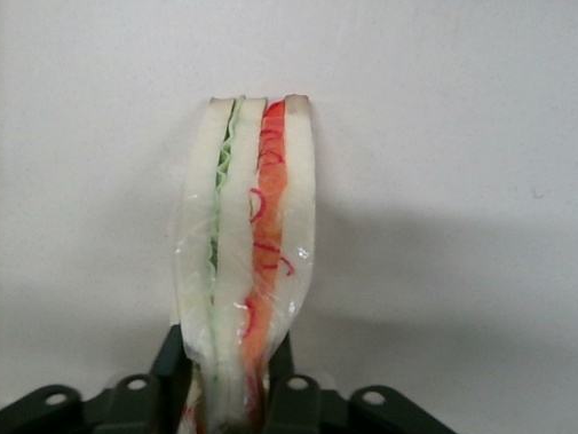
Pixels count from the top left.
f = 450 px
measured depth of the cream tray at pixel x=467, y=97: 208 mm
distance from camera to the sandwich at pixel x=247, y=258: 143 mm
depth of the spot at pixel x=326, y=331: 229 mm
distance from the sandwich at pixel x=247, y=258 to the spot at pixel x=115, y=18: 135 mm
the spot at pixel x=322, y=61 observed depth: 203 mm
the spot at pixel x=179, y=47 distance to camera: 200 mm
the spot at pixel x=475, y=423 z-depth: 241 mm
